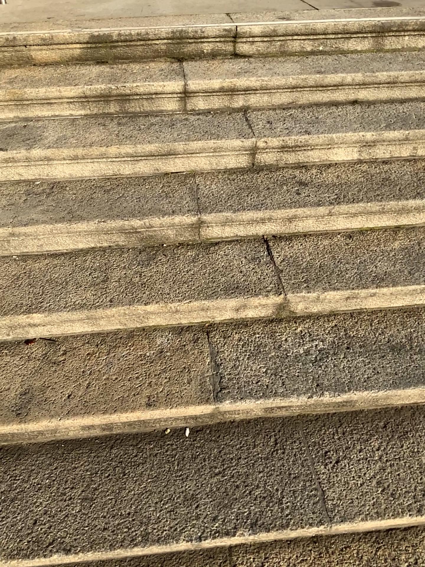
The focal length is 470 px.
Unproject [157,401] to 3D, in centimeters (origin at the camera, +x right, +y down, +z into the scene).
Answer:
(-16, 36, 137)

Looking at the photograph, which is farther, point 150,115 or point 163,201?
point 150,115

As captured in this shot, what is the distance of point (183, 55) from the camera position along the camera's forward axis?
7.13 ft

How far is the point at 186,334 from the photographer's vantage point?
62.2 inches

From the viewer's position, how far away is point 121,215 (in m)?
1.67

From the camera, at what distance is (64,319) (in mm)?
1505

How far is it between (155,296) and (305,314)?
1.70ft

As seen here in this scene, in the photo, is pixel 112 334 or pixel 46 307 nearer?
pixel 46 307

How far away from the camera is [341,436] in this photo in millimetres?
1410

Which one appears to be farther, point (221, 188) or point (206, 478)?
point (221, 188)

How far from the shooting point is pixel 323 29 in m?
2.18

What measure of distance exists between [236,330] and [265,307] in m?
0.13

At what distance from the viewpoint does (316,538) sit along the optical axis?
4.33ft

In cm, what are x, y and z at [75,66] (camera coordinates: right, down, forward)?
(-61, -95, 211)

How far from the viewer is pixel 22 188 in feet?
5.95

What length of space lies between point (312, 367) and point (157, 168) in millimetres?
978

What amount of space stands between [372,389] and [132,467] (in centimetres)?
73

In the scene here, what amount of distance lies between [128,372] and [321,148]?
1192mm

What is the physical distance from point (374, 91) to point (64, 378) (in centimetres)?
172

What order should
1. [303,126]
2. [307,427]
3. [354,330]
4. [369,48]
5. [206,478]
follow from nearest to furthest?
[206,478]
[307,427]
[354,330]
[303,126]
[369,48]

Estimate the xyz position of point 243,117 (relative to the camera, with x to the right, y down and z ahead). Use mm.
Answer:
(136, -679, 1990)

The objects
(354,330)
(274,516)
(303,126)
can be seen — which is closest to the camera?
(274,516)

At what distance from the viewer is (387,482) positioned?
1.28 meters
